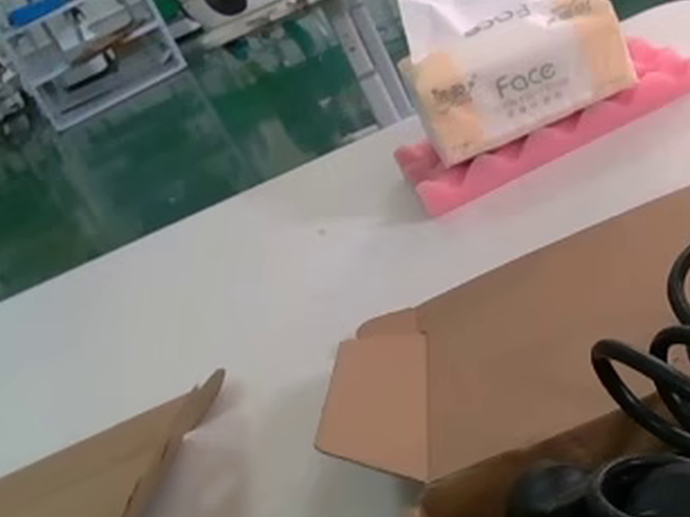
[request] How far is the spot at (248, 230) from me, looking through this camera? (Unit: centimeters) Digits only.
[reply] 79.7
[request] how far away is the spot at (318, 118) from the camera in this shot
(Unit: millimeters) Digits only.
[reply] 3828
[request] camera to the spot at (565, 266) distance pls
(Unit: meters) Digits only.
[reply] 0.483
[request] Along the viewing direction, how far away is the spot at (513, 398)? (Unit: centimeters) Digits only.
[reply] 37.0
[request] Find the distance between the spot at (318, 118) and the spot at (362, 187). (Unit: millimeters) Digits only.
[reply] 3119
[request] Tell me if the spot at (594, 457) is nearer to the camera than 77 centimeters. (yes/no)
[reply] Yes
